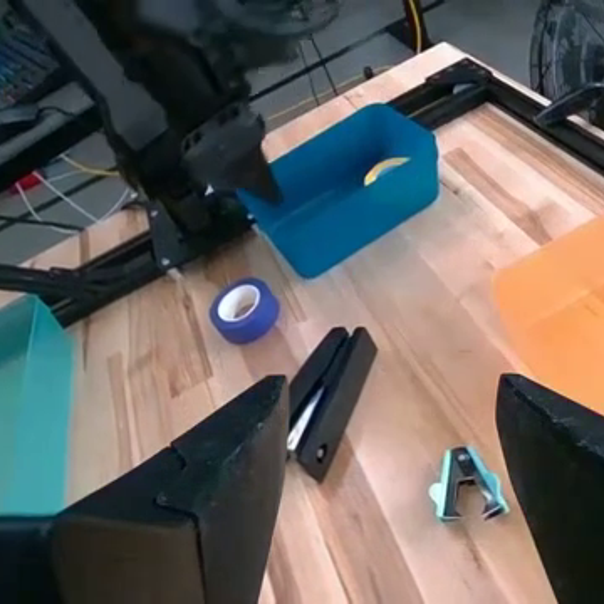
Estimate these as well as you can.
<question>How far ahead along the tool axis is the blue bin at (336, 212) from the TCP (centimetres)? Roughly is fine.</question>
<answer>40 cm</answer>
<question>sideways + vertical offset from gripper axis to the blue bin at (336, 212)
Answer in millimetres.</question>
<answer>left by 23 mm; down by 42 mm</answer>
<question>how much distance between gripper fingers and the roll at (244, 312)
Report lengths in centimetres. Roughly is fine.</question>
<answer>43 cm</answer>
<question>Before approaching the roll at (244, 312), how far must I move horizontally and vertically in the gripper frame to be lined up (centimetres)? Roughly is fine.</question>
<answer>left by 11 cm; down by 14 cm</answer>
